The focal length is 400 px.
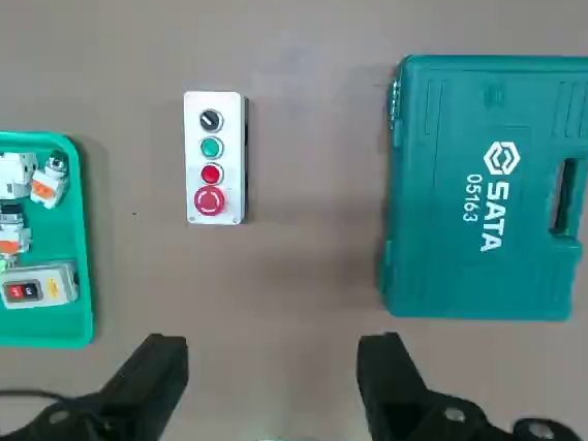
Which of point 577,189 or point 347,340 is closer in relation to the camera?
point 577,189

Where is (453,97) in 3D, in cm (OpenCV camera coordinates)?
(19.2, -14.9, 47.6)

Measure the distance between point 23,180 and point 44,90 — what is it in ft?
0.432

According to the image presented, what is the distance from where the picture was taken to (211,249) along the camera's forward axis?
61.3 cm

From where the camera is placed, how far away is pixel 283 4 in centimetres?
52.5

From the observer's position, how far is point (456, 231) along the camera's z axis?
0.513 m

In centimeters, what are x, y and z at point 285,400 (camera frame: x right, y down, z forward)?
(-1.4, 30.1, 67.0)

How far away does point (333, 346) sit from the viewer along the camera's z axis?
2.105ft

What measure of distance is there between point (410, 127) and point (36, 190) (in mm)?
524

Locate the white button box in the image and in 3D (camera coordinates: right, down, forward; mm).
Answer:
(214,160), at (-101, -76, 509)

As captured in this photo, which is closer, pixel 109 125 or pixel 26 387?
pixel 109 125

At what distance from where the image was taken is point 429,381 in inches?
25.58

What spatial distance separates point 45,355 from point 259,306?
37.6cm

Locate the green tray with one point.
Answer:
(80,261)

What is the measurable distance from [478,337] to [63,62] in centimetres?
74.0

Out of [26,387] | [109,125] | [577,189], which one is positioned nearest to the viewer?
[577,189]

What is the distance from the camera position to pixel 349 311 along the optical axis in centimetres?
62.6

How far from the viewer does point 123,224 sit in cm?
61.1

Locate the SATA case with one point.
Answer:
(494, 186)

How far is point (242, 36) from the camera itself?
53.7 cm
